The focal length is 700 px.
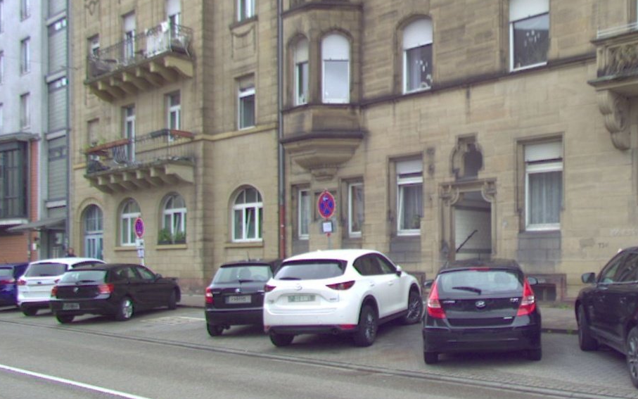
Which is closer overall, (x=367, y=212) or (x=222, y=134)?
(x=367, y=212)

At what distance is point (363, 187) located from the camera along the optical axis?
65.6 feet

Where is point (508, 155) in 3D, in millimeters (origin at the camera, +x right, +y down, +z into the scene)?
(4494, -1043, 16285)

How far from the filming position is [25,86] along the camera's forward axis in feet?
128

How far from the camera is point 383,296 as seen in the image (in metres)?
12.9

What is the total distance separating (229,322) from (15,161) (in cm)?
2978

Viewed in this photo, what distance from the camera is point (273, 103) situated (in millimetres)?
23386

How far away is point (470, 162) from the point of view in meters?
18.6

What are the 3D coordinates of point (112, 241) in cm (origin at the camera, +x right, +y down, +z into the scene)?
(-821, 172, 3037)

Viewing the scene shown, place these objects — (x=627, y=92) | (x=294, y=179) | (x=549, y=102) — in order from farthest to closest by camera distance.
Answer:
(x=294, y=179)
(x=549, y=102)
(x=627, y=92)

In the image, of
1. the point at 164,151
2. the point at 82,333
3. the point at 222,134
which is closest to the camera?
the point at 82,333

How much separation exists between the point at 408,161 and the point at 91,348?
905cm

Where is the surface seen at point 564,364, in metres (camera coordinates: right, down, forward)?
(3.51, 2.30, 9.55)

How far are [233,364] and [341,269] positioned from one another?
230cm

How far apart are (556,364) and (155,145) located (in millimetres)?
21138

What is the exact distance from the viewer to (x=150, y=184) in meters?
27.3

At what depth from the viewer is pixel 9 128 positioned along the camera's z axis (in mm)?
40468

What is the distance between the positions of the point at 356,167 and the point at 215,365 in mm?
9843

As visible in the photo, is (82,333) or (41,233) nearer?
(82,333)

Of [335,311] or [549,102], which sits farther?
[549,102]

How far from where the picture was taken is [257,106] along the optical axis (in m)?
24.0

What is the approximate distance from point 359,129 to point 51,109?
2229 centimetres

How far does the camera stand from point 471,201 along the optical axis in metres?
18.5
